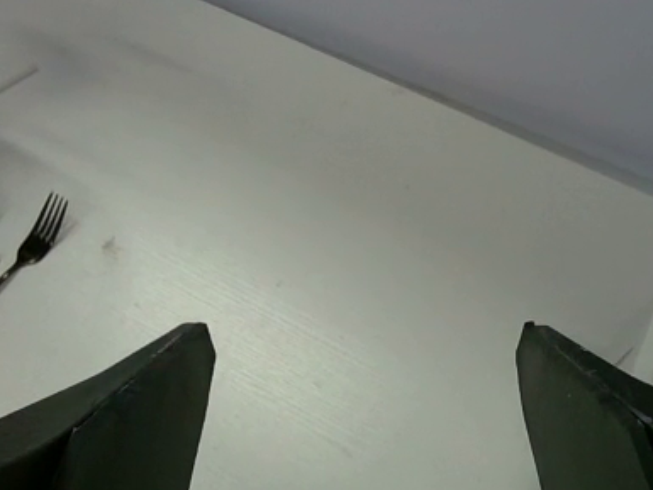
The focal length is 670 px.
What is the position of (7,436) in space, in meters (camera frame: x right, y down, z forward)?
(-0.040, 0.024, 0.086)

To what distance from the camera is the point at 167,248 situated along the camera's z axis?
1.766 feet

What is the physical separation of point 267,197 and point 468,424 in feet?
0.785

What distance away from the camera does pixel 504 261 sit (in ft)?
1.680

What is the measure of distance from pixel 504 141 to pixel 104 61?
0.376 m

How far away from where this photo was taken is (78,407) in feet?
0.316

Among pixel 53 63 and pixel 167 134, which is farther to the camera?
pixel 53 63

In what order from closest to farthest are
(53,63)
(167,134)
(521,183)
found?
(521,183)
(167,134)
(53,63)

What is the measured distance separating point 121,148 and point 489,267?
328 millimetres

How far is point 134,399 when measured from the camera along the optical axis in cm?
10.4

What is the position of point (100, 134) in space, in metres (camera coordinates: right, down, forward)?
(-0.197, -0.097, 0.595)

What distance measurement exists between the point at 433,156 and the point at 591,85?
136 millimetres

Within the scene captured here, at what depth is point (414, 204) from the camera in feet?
1.775

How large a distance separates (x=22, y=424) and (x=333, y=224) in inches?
17.76

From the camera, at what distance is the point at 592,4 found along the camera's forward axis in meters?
0.448

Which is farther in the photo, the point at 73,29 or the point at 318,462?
the point at 73,29

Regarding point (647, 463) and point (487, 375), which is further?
point (487, 375)

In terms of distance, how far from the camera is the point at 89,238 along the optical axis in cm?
54.7

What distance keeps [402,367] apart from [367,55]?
29.8 centimetres

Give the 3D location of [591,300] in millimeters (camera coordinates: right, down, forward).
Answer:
(199, 42, 492)

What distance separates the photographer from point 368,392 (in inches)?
18.63

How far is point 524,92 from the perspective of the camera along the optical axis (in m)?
0.550

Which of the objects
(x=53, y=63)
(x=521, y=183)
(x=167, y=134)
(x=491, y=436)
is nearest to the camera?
(x=491, y=436)
